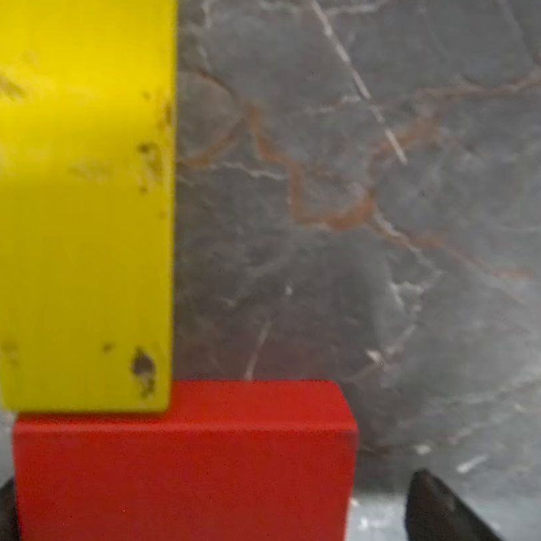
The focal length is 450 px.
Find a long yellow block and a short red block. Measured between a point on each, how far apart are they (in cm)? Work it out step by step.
Long yellow block: pixel (72, 114), depth ≈ 6.1 cm
Short red block: pixel (182, 476), depth ≈ 7.6 cm
Offset across the image ≈ 5.5 cm
Depth offset = 7.6 − 6.1 = 1.5 cm
Total distance = √(offset across the image² + depth offset²) = √(5.5² + 1.5²) = 5.7 cm
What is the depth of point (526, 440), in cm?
9.7
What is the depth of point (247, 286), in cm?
8.4
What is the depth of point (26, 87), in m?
0.060
